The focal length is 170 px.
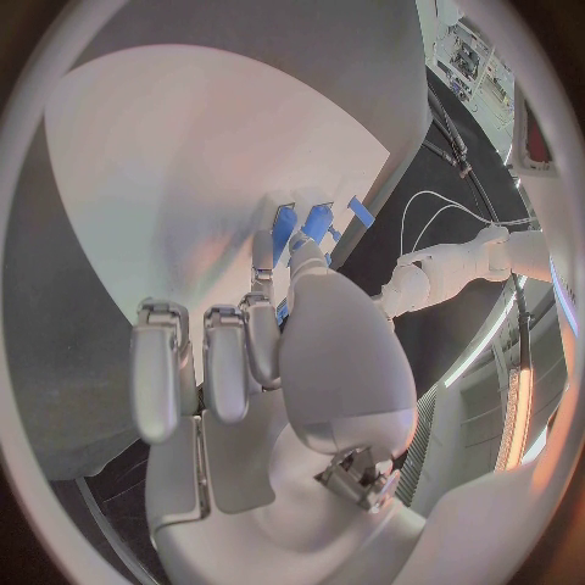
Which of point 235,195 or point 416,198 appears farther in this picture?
point 416,198

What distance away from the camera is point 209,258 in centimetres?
10.8

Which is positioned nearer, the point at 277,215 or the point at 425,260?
the point at 277,215

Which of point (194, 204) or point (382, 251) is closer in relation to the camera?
point (194, 204)

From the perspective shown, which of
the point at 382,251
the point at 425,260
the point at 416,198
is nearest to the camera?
the point at 425,260

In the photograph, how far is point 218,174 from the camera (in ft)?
0.239

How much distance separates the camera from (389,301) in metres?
0.327

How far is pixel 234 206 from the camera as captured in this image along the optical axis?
0.095m

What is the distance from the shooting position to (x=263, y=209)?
11.7cm

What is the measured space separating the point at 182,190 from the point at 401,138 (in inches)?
14.72

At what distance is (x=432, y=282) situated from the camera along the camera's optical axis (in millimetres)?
277

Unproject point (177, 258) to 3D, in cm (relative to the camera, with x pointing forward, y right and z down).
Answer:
(8.6, -6.6, -1.6)

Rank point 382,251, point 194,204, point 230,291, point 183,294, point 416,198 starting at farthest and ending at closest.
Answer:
point 382,251
point 416,198
point 230,291
point 183,294
point 194,204

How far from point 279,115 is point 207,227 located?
67mm

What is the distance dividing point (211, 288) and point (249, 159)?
0.089 meters

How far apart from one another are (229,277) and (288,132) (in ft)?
0.344

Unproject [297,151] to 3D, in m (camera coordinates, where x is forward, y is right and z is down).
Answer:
(0.099, 0.008, -0.079)

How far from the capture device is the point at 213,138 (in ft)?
0.190

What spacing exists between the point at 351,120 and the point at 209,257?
0.501 feet

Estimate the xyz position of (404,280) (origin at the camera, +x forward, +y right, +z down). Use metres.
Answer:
(0.302, 0.254, -0.019)

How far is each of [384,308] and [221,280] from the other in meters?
0.345

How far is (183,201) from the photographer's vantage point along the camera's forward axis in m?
0.068

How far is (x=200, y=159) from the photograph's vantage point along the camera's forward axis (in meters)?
0.060
